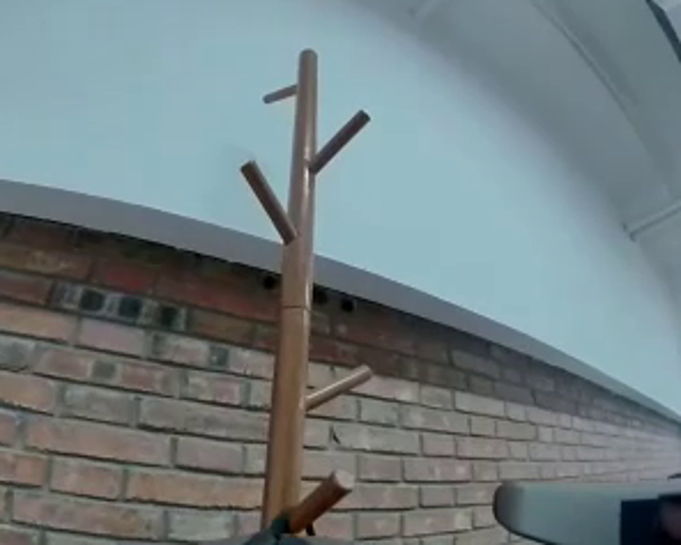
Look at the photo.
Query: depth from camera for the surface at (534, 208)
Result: about 131.5 centimetres
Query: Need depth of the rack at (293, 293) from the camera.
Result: about 34.3 centimetres
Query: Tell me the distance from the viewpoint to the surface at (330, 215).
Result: about 67.3 centimetres
